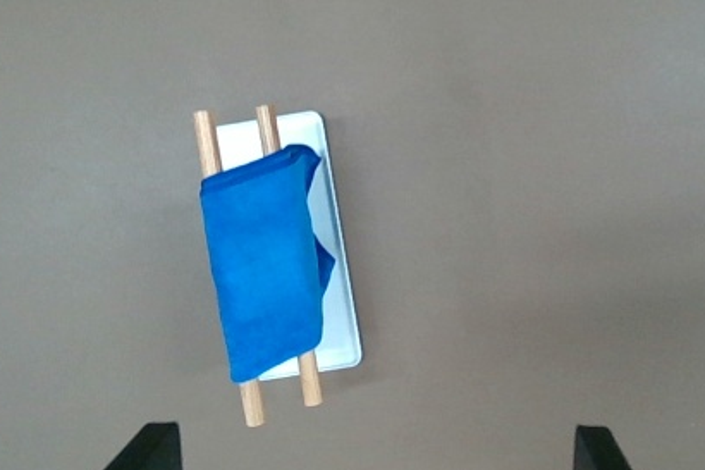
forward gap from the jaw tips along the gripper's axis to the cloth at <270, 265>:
32.9 centimeters
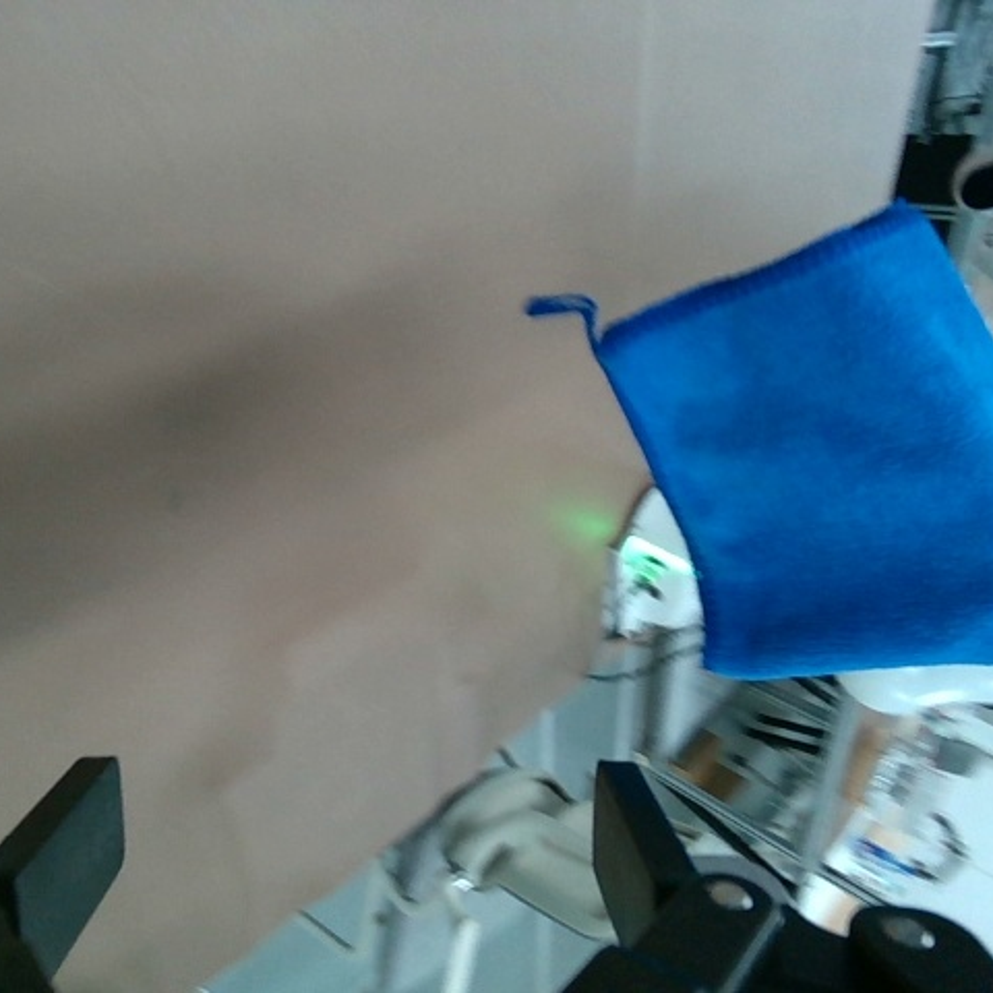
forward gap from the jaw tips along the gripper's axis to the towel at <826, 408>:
11.8 centimeters
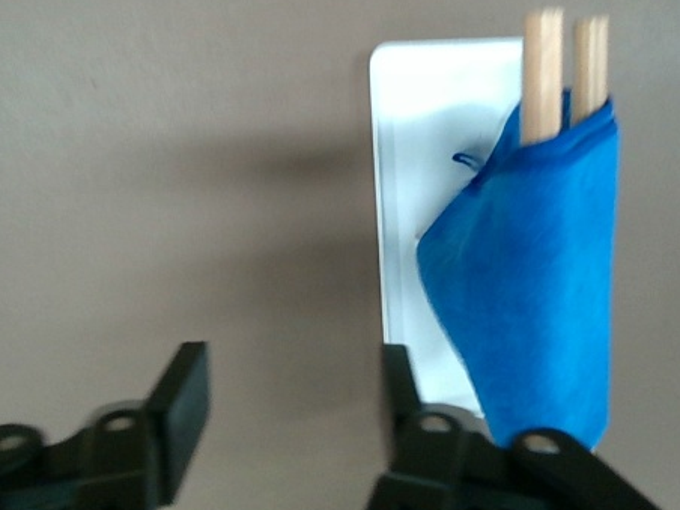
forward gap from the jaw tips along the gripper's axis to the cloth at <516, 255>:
7.9 centimeters
